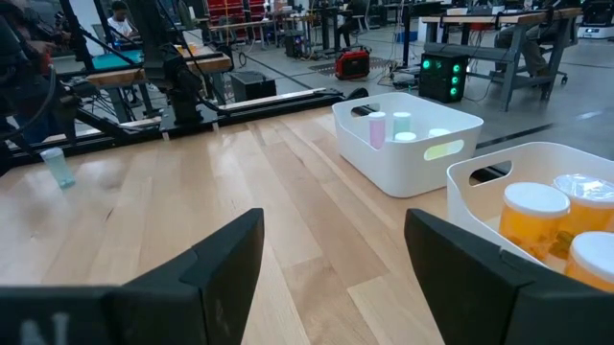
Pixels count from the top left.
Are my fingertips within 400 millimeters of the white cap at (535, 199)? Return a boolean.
True

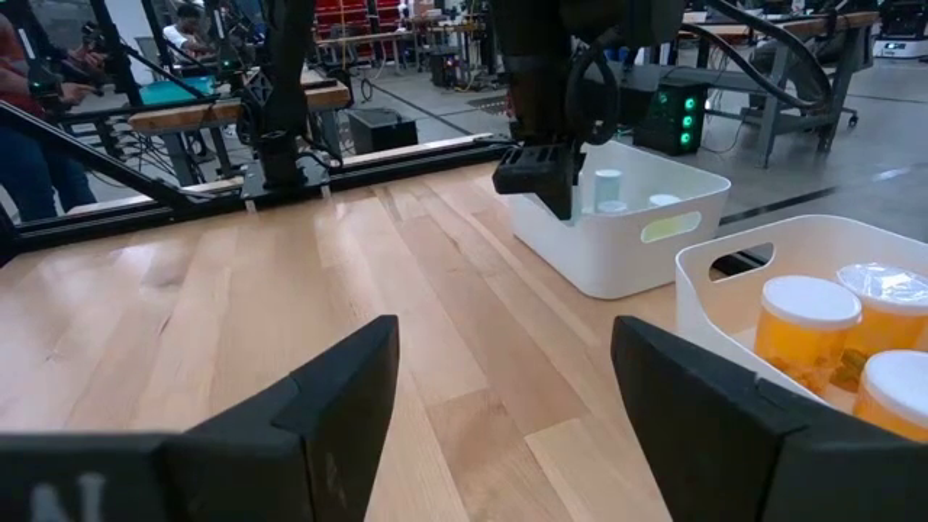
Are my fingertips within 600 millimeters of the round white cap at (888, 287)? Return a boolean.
True

